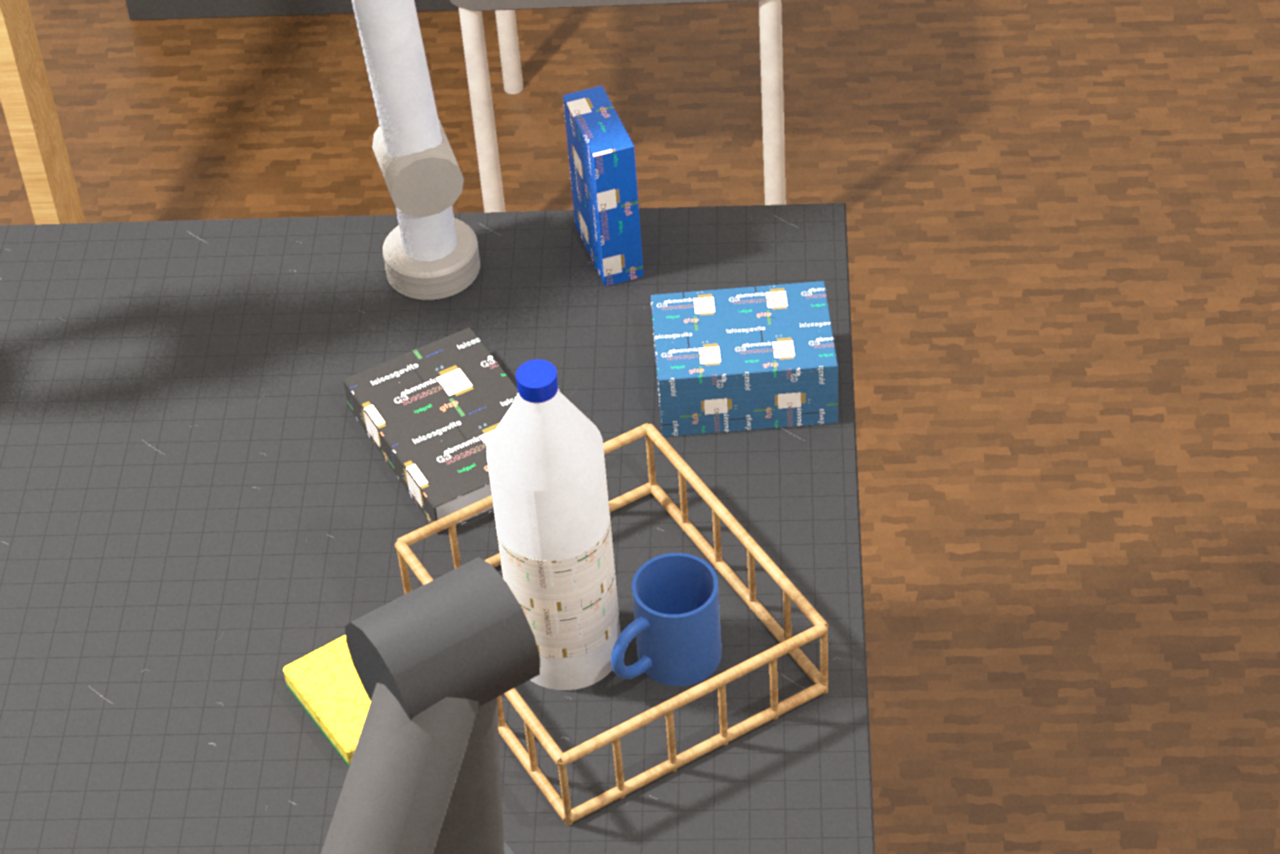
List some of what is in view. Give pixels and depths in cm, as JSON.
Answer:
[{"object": "box", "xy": [603, 185], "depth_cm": 243.1}, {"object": "bottle", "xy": [556, 529], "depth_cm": 204.4}]

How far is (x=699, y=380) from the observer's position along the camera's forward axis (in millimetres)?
2326

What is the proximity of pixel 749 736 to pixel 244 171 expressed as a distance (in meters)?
1.99

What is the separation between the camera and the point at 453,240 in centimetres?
250.6

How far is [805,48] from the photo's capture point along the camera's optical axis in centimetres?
403.6

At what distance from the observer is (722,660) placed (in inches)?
86.24

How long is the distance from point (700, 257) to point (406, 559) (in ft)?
1.66

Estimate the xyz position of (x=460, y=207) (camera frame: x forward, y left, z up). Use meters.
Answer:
(3.822, 0.253, 0.309)

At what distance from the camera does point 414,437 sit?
7.683ft

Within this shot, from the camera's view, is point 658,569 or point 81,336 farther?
point 81,336

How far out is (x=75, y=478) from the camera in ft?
7.80

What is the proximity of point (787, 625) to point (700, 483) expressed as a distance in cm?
14.0

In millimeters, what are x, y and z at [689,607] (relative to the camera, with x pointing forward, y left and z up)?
(2203, -40, -147)

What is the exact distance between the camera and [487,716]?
1.68m

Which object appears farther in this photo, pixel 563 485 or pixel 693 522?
pixel 693 522

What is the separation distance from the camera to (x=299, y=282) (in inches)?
100.15

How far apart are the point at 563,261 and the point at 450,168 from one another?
0.17 metres

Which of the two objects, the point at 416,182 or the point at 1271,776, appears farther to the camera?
the point at 1271,776
